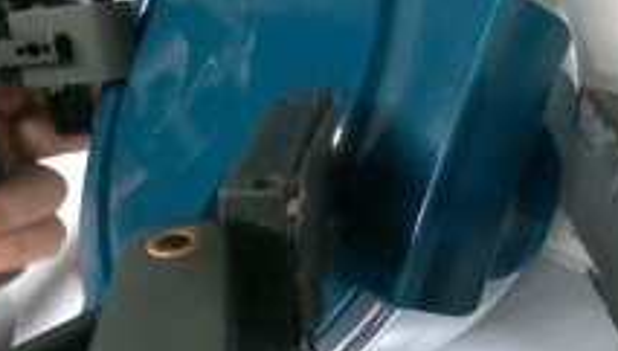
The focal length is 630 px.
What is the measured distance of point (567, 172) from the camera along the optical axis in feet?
0.320

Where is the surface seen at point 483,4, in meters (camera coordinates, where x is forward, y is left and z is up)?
(0.082, -0.024, 0.023)

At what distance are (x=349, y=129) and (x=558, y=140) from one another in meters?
0.035

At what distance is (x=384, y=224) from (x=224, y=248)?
0.028 metres

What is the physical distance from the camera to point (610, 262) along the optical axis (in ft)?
0.270

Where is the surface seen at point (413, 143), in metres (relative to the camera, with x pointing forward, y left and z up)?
(0.087, -0.015, 0.004)

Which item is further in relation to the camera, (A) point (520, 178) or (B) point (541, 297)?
(B) point (541, 297)

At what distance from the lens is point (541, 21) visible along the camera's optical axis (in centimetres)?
8.4

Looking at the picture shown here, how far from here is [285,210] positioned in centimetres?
7.1

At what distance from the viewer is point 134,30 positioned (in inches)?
8.35

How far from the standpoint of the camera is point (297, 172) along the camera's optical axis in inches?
2.95

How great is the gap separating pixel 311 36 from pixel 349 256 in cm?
5.0

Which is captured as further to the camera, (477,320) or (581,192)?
(477,320)

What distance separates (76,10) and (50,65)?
21 mm

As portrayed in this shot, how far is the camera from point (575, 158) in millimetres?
94

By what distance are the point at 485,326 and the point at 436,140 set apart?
0.095 metres

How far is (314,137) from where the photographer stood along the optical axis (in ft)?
0.275

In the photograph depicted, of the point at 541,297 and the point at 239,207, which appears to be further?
the point at 541,297

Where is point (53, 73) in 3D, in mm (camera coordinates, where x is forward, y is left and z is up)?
(206, 79, 32)

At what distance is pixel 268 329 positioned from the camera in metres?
0.079
